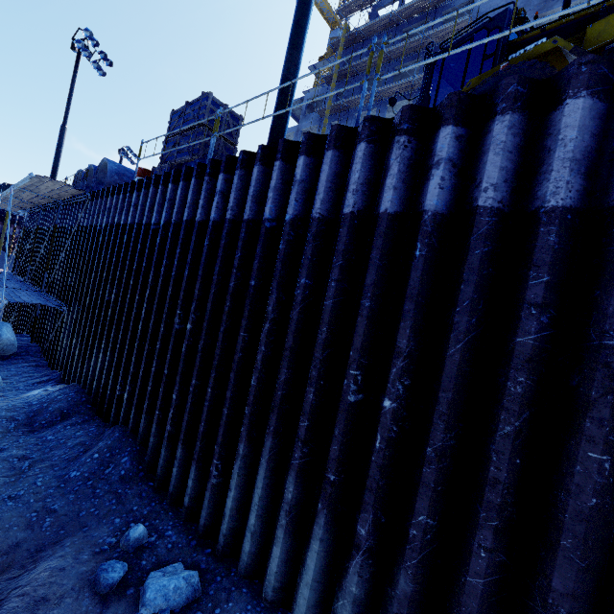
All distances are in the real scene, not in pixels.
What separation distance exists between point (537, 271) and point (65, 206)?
1649 cm

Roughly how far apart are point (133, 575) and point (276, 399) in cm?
293

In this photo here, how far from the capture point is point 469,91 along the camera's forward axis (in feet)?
17.7

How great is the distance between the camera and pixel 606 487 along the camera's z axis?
2.14 meters

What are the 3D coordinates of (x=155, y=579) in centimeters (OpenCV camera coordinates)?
(-189, 341, 384)

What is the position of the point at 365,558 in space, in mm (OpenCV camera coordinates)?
(586, 2541, 3098)

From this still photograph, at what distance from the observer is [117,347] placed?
24.9ft

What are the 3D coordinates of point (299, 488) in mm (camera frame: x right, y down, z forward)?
(-88, 2214, 3738)

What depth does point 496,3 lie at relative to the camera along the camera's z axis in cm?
2625

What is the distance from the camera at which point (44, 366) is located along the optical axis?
37.3 feet

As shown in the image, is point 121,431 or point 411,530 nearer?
point 411,530

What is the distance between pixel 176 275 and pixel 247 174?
253 cm

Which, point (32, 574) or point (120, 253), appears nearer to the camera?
point (32, 574)

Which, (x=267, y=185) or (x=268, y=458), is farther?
(x=267, y=185)

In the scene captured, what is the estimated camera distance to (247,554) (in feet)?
13.3

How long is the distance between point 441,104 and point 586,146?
56.5 inches

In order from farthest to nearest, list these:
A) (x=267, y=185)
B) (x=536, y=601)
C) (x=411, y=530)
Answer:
(x=267, y=185) → (x=411, y=530) → (x=536, y=601)

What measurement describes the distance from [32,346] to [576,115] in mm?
16929

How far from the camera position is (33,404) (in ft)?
26.7

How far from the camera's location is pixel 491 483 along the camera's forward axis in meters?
2.50

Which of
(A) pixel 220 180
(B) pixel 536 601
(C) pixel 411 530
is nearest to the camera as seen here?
(B) pixel 536 601

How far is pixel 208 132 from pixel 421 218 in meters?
7.62

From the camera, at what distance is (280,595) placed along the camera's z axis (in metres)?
3.74
